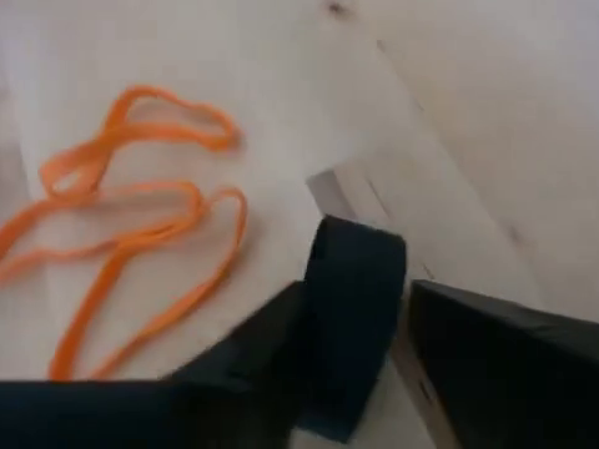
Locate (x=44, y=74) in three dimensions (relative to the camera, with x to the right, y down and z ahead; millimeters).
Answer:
(-101, -60, 165)

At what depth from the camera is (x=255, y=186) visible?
130 mm

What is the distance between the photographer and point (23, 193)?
14.8 cm

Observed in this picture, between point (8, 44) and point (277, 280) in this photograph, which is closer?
point (277, 280)

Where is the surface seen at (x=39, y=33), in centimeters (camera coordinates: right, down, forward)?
(-10.8, -8.0, 17.3)

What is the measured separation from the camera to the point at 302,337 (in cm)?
8.9

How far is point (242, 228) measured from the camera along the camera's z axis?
126 millimetres

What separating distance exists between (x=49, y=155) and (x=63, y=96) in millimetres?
25

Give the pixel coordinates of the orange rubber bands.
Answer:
(116, 213)

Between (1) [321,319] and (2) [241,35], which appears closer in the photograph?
(1) [321,319]

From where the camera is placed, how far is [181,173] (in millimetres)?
137

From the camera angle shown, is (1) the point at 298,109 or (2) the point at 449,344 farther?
(1) the point at 298,109

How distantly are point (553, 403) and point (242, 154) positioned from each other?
0.110 m

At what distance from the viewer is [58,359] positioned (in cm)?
12.2

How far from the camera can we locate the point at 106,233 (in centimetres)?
13.5

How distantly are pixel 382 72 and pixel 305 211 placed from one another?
5.5cm

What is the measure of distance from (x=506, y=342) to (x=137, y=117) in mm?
136

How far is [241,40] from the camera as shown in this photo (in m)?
0.151
